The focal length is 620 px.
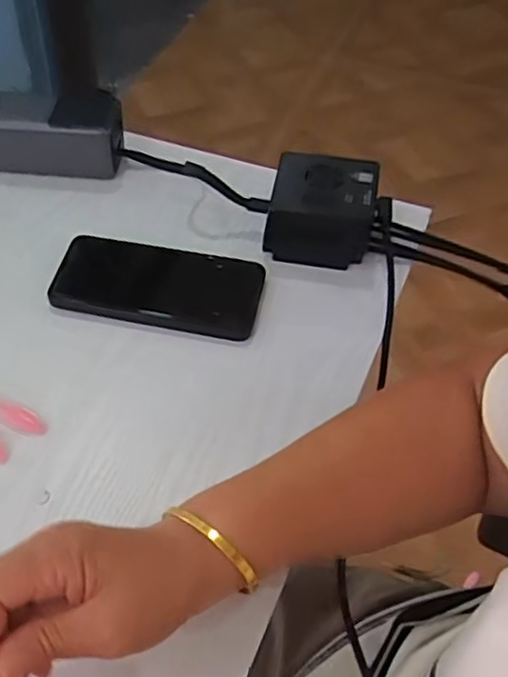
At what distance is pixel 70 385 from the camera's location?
16.97 inches

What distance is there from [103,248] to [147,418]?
0.543ft

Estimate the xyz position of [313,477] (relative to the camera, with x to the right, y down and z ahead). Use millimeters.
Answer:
(28, 75, 331)

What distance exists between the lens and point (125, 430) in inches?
15.97

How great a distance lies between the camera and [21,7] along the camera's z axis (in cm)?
149.9

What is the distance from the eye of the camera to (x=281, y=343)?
18.37 inches

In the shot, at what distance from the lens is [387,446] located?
13.34 inches

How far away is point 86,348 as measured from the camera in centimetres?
45.6

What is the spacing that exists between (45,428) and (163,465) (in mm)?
85

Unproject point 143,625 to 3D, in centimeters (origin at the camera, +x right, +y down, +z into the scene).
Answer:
(-4.8, 12.3, 24.9)

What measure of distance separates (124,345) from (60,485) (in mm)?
121

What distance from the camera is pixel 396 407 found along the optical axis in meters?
0.36

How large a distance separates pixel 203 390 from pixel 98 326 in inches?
3.98

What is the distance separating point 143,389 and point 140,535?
16.0 cm

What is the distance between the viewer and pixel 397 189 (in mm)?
2092

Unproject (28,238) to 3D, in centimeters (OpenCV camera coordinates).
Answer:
(-19.6, -8.4, 51.4)

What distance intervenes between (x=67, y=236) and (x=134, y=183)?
10.0 centimetres

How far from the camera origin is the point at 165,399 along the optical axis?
1.386 feet
